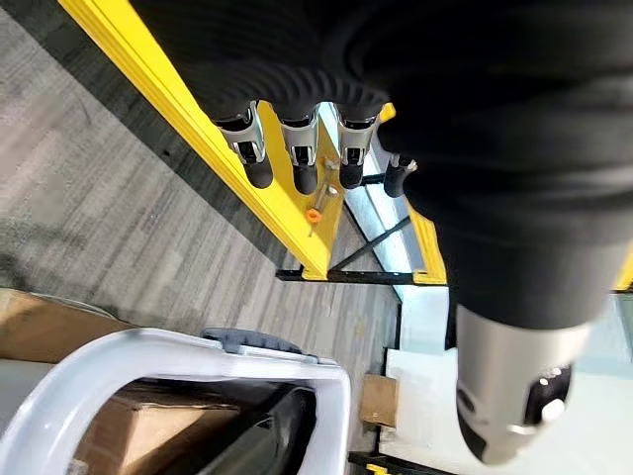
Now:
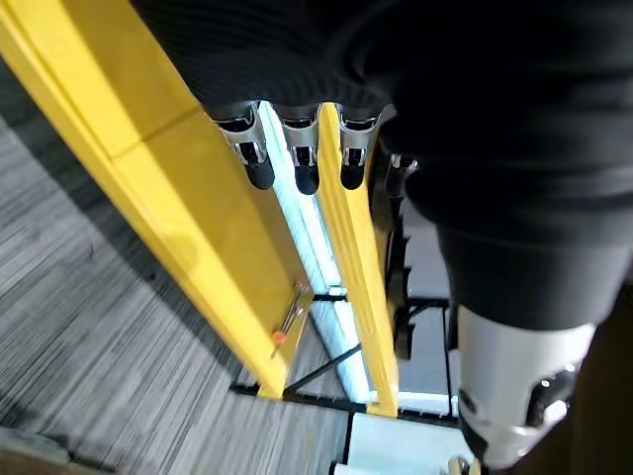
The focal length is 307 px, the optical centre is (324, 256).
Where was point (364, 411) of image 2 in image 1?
[411, 282]
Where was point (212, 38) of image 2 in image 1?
on the gripper
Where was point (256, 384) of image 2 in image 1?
[300, 267]
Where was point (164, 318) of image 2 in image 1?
[191, 198]
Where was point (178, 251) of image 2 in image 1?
[173, 91]
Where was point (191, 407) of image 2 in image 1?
[239, 288]
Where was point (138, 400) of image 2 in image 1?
[183, 278]
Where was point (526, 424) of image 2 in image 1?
on the gripper
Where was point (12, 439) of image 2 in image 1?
[53, 304]
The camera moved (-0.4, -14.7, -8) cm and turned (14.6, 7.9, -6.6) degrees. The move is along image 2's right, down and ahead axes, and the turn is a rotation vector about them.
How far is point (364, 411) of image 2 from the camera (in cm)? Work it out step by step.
Same point in image 1: (411, 282)
Lens distortion: small
Corrected for the turn = (411, 282) rotated by (-14.6, -7.9, 6.6) degrees = (362, 370)
Disparity in y = 370 − 411 = -41 px
Pixels from centre = 370 − 256 = 114 px
Depth = (focal length × move down − pixels from centre × move ahead) ÷ disparity = (307 × (-14.7) − 114 × (-8)) ÷ (-41) = (-4512.9 − (-912)) ÷ (-41) = -3600.9 ÷ (-41) = 87.8 cm
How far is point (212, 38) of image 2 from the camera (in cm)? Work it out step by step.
Same point in image 1: it moves with the camera, so can't triangulate
Estimated depth ≈ 6.8 cm
